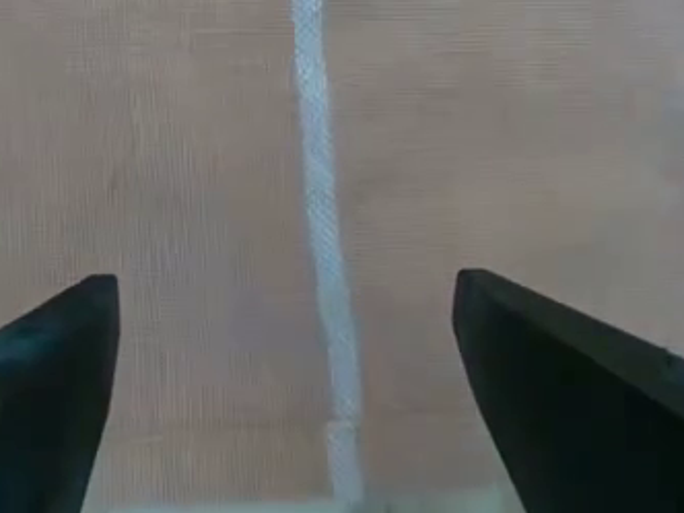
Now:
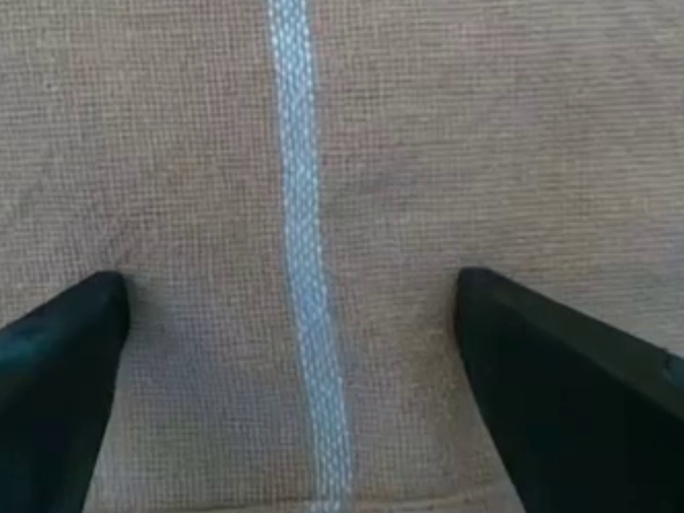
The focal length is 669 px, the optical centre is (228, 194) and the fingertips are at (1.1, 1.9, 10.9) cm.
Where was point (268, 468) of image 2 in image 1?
[289, 395]
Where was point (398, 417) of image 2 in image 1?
[406, 354]
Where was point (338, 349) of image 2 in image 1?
[353, 304]
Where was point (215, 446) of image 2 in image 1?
[240, 377]
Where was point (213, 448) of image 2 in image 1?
[238, 379]
